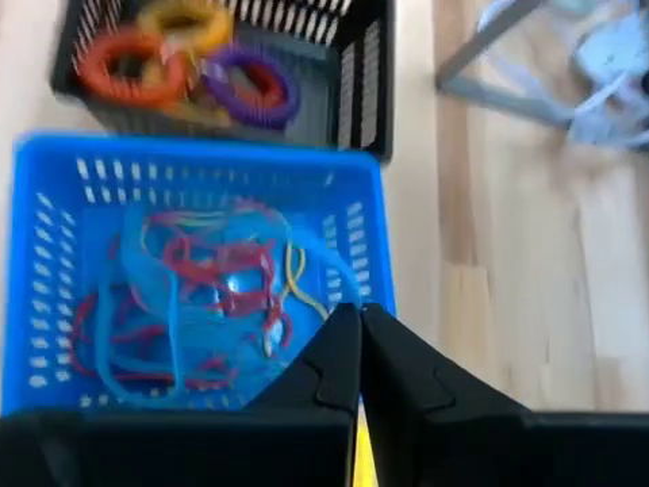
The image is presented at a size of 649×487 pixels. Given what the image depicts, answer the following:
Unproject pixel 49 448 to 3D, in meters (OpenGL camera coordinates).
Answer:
(-0.022, -0.016, -0.034)

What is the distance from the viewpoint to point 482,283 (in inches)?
11.67

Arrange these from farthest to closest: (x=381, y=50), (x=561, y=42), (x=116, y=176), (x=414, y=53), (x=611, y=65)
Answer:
(x=561, y=42)
(x=611, y=65)
(x=414, y=53)
(x=381, y=50)
(x=116, y=176)

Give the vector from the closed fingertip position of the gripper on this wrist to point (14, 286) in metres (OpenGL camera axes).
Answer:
(-0.117, 0.004, -0.040)

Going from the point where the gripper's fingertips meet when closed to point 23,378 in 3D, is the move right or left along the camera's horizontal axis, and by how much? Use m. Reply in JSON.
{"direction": "left", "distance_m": 0.112}

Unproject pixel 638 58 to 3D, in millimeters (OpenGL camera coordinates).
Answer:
(244, 143, -343)

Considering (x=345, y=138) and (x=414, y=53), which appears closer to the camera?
(x=345, y=138)

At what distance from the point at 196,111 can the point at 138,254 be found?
0.08 metres

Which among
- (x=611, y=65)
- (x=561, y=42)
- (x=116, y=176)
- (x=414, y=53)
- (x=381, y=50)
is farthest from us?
(x=561, y=42)

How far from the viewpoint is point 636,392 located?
0.33m

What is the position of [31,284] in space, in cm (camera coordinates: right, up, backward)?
(-10.8, -1.5, -15.8)

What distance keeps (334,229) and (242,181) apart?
0.06 m

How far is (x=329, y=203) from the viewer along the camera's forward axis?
0.24m

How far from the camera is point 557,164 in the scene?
0.35 metres

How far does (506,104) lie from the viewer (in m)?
0.34

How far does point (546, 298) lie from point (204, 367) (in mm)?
240

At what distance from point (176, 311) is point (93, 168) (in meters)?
0.07

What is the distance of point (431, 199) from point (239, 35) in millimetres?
159

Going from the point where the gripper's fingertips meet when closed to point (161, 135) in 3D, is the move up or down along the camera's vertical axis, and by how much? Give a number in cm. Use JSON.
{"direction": "up", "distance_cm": 7.0}

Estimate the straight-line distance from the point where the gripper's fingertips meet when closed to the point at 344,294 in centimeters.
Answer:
12.6

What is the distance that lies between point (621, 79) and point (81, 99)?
1.208ft

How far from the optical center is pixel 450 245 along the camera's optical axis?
0.29 metres

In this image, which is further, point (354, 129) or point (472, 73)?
point (472, 73)

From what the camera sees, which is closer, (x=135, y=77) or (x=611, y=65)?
(x=135, y=77)

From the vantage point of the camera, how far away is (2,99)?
0.692 ft

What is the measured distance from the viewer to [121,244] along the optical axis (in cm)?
21.4

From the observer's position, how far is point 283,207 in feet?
0.80
